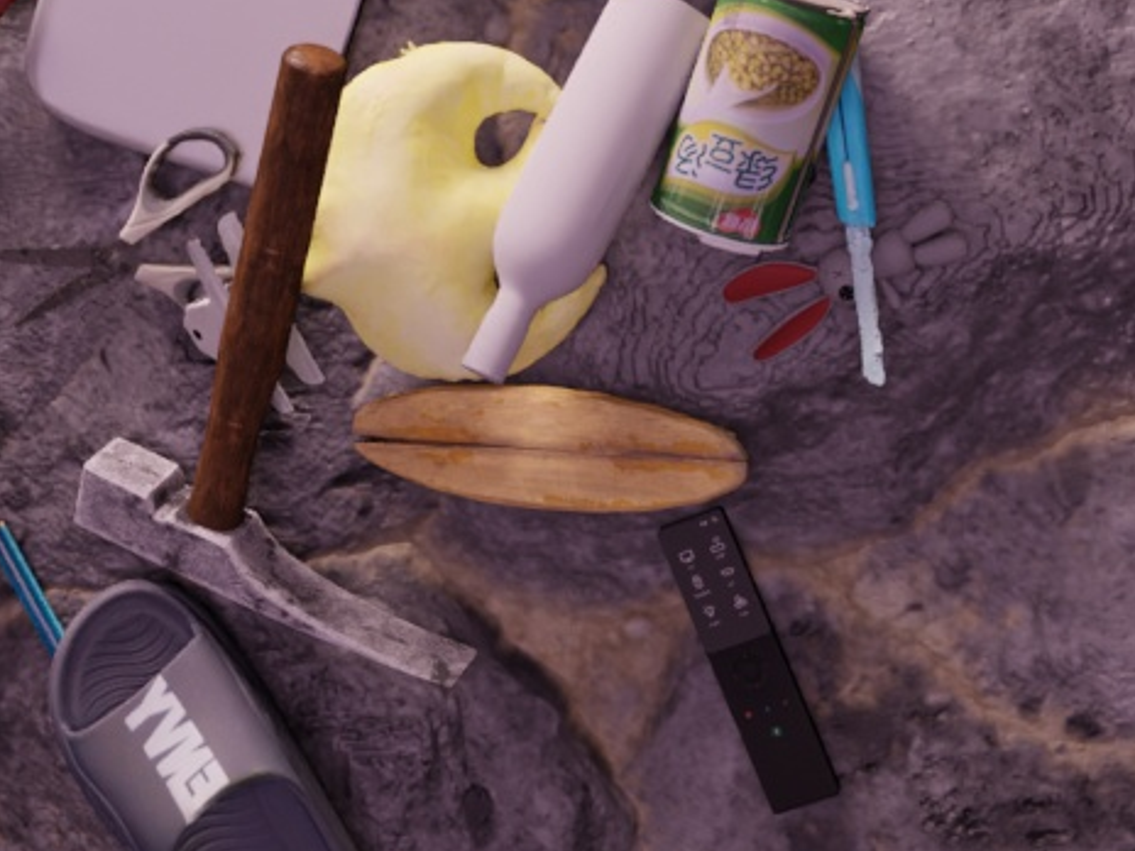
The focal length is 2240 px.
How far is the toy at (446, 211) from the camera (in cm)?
110.1
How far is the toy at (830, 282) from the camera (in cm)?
105.9
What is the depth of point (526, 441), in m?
1.081
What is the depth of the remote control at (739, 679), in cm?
109.6
